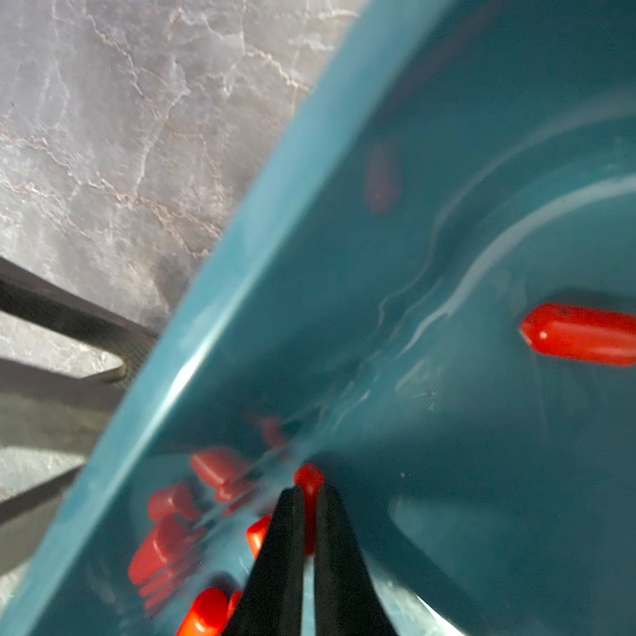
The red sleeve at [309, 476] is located one centimetre from the end effector's fingertips.
